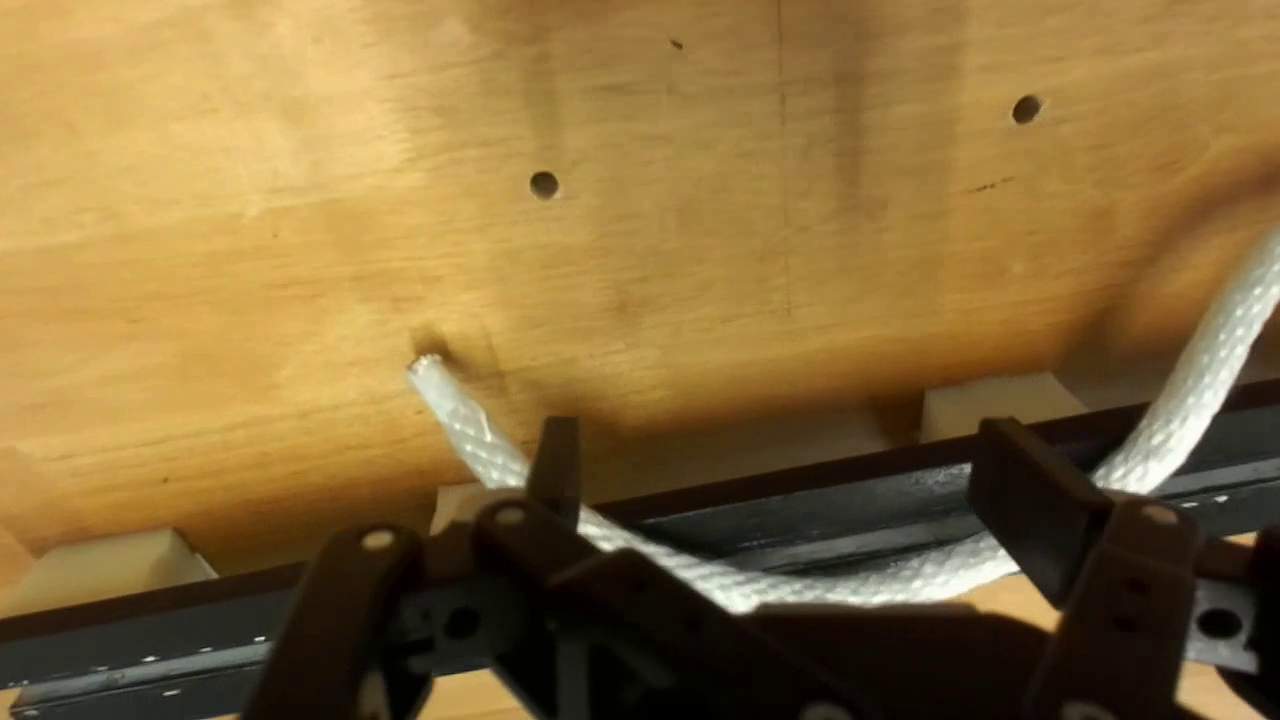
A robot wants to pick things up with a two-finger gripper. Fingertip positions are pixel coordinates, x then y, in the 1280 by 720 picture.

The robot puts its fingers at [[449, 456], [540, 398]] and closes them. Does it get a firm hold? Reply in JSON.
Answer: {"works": true}

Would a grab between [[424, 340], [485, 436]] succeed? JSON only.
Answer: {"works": false, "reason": "finger_hits_object"}

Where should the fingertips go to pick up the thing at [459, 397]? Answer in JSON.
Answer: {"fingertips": [[428, 425], [506, 380]]}

